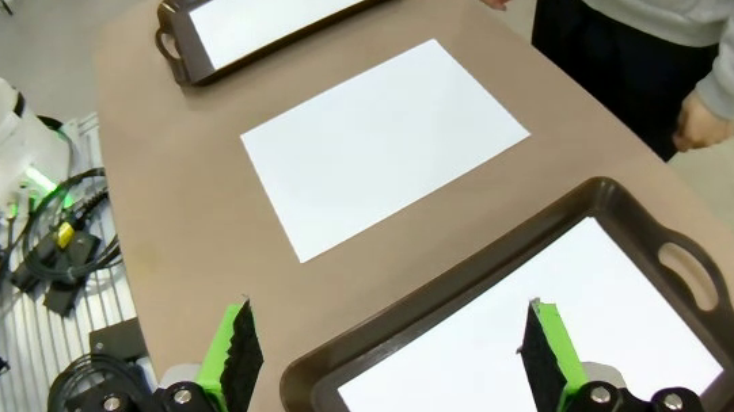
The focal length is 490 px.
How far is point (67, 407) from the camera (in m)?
0.56
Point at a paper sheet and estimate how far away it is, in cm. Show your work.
Location: (391, 134)
Edge pixels: (270, 200), (479, 85)
Size in pixels = √((479 - 270)² + (200 - 85)²) = 239 px
Real size ≈ 29.2 cm
Distance = focal length × real size / size in pixels = 490 × 29.2 / 239 = 59.9 cm
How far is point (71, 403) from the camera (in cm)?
55.5
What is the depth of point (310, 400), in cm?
41.0
